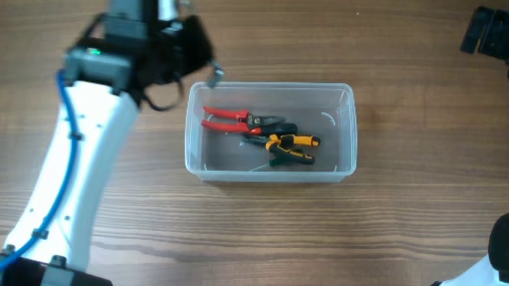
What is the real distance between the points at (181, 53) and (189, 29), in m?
0.039
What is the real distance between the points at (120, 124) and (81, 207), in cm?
9.5
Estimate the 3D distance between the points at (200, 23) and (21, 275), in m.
0.373
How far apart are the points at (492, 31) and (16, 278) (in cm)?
68.2
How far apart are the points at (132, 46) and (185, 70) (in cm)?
16.3
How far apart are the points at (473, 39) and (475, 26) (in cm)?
1.9
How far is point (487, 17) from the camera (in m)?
0.682
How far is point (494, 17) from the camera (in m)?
0.662
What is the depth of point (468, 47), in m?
0.697
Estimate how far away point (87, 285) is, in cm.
41.9
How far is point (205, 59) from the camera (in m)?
0.621
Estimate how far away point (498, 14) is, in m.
0.661
